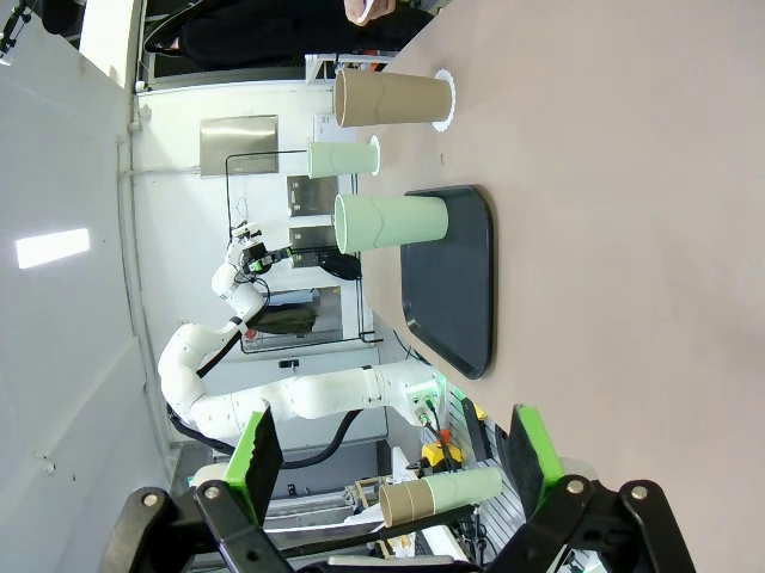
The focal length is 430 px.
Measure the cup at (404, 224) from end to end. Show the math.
Physical span: about 17.0 cm
Opposite edges: (335, 224), (447, 224)
Span in the image = 447 - 335 = 112 px
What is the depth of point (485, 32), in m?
0.453
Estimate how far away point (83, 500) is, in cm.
221.8
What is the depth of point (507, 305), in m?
0.500
